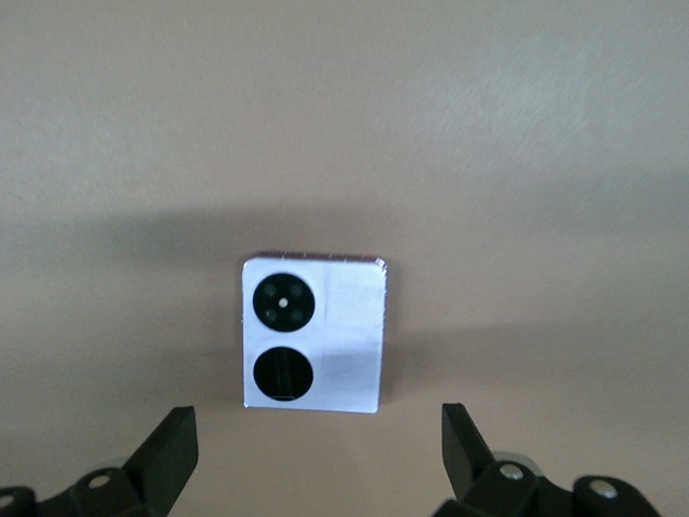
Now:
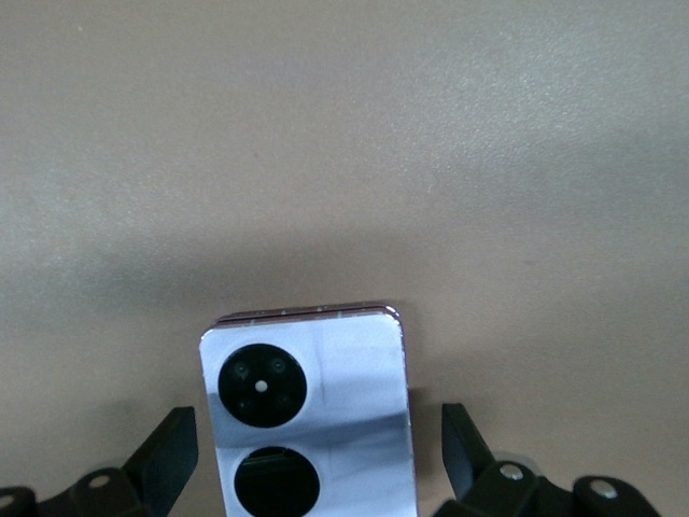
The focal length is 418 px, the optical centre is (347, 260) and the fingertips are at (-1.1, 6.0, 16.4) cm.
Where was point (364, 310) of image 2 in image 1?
[363, 260]
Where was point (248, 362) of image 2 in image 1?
[276, 284]
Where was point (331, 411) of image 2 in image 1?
[328, 327]
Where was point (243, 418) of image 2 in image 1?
[267, 323]
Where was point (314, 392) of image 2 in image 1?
[319, 312]
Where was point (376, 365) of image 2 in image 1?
[365, 299]
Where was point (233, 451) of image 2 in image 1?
[256, 346]
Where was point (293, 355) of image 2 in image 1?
[308, 285]
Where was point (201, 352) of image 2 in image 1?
[243, 273]
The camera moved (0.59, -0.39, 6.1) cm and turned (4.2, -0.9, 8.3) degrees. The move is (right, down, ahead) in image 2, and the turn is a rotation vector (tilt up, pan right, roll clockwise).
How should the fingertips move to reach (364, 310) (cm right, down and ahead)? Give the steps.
In image 1: (363, 260)
Lens distortion: small
Corrected for the turn = (363, 260) rotated by (-4.2, 0.9, -8.3) degrees = (372, 288)
Shift in y = 288 - 310 = -22 px
Pixels from centre = 288 - 260 = 28 px
Depth = (focal length * move down - pixels from centre * move ahead) / shift = (418 * (-0.39) - 28 * 6.1) / (-22) = (-163.02 - 170.8) / (-22) = -333.82 / (-22) = 15.2 cm
Right of the camera = (x - centre x) * depth / focal length = (364 - 347) * 15.2 / 418 = 0.6 cm
Down from the camera = (y - centre y) * depth / focal length = (310 - 260) * 15.2 / 418 = 1.8 cm
From the fingertips = (right, down, depth) - fingertips = (0.6, 1.8, 15.2) - (-1.1, 6.0, 16.4) = (1.7, -4.2, -1.2) cm
Between the fingers? no
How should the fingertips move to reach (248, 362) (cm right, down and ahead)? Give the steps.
In image 1: (276, 284)
Lens distortion: small
Corrected for the turn = (276, 284) rotated by (-4.2, 0.9, -8.3) degrees = (289, 324)
Shift in x = 289 - 248 = 41 px
Pixels from centre = 289 - 347 = -58 px
Depth = (focal length * move right - pixels from centre * move ahead) / shift = (418 * 0.59 - (-58) * 6.1) / 41 = (246.62 - (-353.8)) / 41 = 600.42 / 41 = 14.6 cm
Right of the camera = (x - centre x) * depth / focal length = (248 - 347) * 14.6 / 418 = -3.5 cm
Down from the camera = (y - centre y) * depth / focal length = (362 - 260) * 14.6 / 418 = 3.6 cm
From the fingertips = (right, down, depth) - fingertips = (-3.5, 3.6, 14.6) - (-1.1, 6.0, 16.4) = (-2.4, -2.4, -1.8) cm
Between the fingers? no
